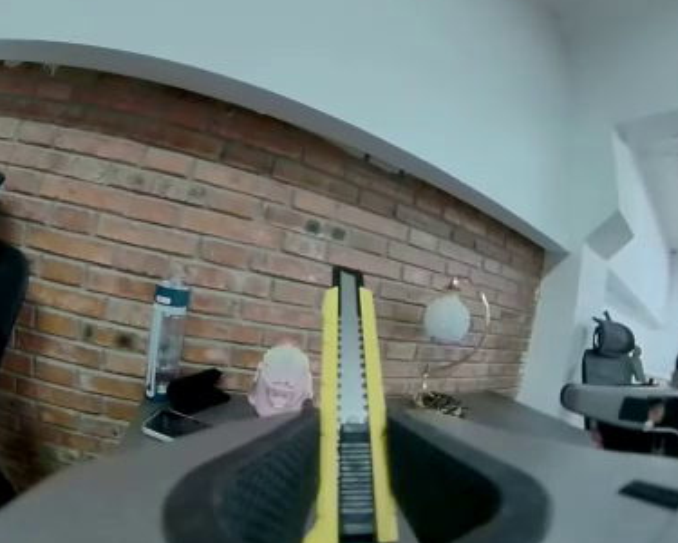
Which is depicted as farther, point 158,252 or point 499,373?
point 499,373

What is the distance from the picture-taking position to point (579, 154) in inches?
39.82

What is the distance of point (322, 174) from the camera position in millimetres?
687

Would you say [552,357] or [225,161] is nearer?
[225,161]

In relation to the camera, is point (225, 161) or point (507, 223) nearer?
point (225, 161)

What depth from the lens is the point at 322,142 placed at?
2.239 ft

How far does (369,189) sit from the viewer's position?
743mm

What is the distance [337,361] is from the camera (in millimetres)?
123

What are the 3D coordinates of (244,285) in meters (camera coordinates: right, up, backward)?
(-0.219, -0.031, -0.620)

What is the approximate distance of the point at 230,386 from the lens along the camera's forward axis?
1.994 feet

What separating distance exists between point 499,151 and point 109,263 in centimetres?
113.2

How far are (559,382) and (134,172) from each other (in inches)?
66.02

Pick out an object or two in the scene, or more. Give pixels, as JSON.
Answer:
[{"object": "utility knife", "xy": [348, 437]}]

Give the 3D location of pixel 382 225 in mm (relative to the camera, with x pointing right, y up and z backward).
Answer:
(123, 132, -762)

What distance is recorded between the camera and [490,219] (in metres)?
0.955

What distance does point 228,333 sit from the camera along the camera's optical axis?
23.90 inches

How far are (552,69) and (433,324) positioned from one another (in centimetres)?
149.2

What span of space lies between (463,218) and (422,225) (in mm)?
199
